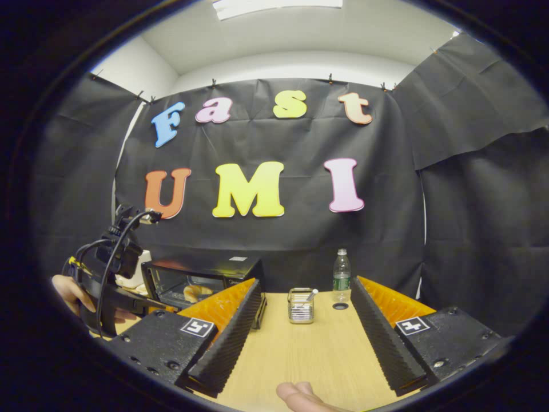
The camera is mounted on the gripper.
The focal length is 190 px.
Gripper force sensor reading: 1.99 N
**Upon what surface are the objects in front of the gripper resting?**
A light wooden table

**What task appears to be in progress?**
Tabletop manipulation with grippers; exact task unclear

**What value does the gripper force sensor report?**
The gripper force sensor reports 1.99 N.

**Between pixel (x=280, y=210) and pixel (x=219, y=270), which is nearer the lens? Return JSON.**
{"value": "pixel (x=219, y=270)"}

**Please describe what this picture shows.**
A fisheye view shows two gripper fingers above a wooden table, with a plastic bottle, a small container and a black toaster oven in front of black curtains bearing colourful letters.

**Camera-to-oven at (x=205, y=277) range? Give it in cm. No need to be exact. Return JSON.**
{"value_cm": 41}

